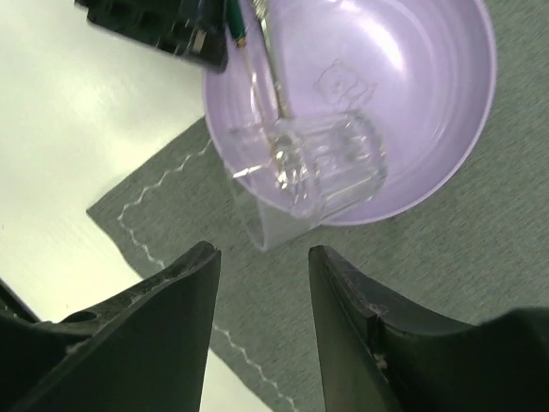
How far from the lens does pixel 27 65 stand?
0.917ft

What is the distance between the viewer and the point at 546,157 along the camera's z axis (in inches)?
11.51

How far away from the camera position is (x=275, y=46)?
271 mm

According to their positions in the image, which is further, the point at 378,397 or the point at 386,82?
the point at 386,82

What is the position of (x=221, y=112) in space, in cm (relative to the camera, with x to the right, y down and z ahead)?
(-4.0, -7.0, 28.1)

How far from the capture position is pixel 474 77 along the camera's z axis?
260 millimetres

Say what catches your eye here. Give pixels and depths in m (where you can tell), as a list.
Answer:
- clear glass (334, 163)
- purple bowl (394, 83): 0.277 m

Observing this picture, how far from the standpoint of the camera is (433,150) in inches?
10.91

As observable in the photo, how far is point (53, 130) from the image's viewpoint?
291 mm

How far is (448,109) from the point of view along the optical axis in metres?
0.273

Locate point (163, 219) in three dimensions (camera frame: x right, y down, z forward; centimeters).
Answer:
(-9.0, 1.1, 30.4)

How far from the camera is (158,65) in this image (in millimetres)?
280

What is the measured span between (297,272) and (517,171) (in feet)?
0.633

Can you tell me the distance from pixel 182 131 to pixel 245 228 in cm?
9.2

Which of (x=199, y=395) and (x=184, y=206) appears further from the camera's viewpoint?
(x=184, y=206)

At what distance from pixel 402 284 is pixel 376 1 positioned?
0.723 feet

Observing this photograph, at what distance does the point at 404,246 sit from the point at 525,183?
10.7 centimetres

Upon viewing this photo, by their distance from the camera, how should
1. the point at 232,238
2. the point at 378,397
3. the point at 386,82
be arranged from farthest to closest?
the point at 232,238 > the point at 386,82 > the point at 378,397
